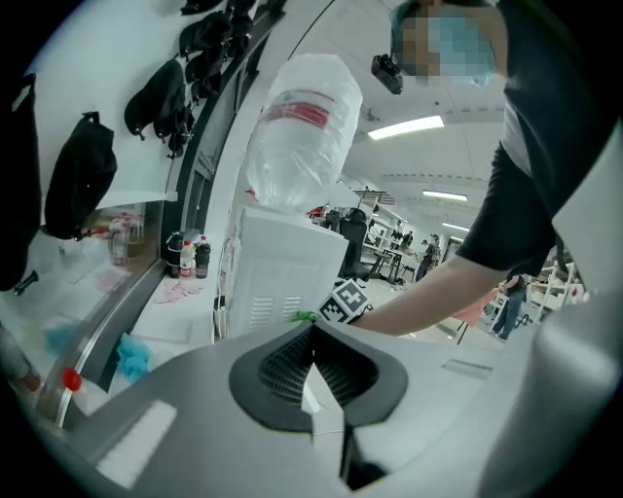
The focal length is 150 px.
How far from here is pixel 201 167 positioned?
0.92 metres

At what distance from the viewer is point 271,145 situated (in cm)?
26.3

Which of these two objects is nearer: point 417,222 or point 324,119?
point 324,119

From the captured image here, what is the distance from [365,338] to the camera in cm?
7.7

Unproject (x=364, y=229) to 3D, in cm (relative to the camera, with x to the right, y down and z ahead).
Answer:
(57.4, -21.0, 149.7)

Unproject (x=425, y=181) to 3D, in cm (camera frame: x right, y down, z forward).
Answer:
(286.9, -167.9, 291.1)

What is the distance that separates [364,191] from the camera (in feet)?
15.75

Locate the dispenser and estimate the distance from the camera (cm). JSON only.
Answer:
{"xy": [286, 268], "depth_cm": 32.2}

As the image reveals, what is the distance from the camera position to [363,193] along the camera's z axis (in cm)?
481.1

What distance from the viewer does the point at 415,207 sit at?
14.460 feet

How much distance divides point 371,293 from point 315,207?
2.28 m

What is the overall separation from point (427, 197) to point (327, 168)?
5299mm

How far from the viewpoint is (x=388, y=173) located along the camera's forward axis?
3687mm

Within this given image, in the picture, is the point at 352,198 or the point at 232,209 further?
the point at 352,198

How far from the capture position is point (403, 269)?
12.597 feet

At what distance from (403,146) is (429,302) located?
3.37 metres

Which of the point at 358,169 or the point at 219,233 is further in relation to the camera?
the point at 358,169

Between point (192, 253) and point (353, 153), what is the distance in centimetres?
399.7
